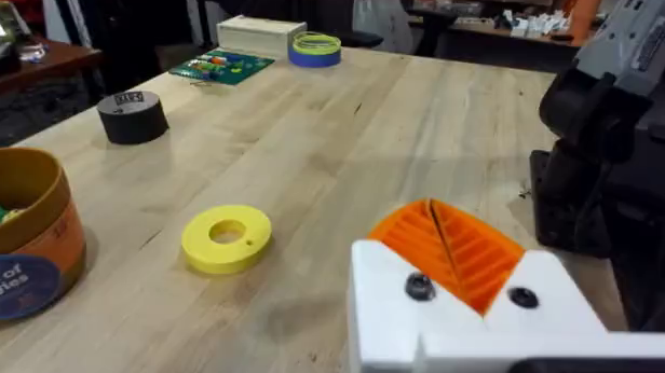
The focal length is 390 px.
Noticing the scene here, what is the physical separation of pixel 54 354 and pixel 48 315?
45 mm

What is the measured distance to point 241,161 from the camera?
1.783ft

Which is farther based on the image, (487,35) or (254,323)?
(487,35)

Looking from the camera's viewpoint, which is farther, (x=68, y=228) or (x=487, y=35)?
(x=487, y=35)

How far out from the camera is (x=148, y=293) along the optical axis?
0.355m

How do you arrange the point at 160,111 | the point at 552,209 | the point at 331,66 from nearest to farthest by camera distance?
the point at 552,209 < the point at 160,111 < the point at 331,66

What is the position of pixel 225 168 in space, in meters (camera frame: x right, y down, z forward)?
(-0.144, -0.024, 0.527)

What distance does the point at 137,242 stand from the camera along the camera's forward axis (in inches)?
16.14

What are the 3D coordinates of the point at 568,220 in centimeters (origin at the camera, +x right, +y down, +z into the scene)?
(25.9, 3.7, 43.0)

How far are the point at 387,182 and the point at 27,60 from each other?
143.2cm

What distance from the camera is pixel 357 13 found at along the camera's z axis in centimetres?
146.1

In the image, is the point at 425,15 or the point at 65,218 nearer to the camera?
the point at 65,218

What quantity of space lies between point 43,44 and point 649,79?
1.830m

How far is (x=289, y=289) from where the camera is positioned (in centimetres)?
36.2

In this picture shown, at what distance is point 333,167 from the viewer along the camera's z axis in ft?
1.755

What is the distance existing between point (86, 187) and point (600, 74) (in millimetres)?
579

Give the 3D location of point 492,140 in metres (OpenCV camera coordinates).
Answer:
(0.247, -0.070, 0.605)

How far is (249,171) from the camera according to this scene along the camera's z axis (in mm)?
521

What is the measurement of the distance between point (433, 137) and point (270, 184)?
27.1 cm

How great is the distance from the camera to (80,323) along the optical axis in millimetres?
328

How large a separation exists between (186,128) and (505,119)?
20.80 inches

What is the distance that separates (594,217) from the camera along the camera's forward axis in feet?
1.432

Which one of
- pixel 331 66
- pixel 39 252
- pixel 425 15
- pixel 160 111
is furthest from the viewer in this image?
pixel 425 15
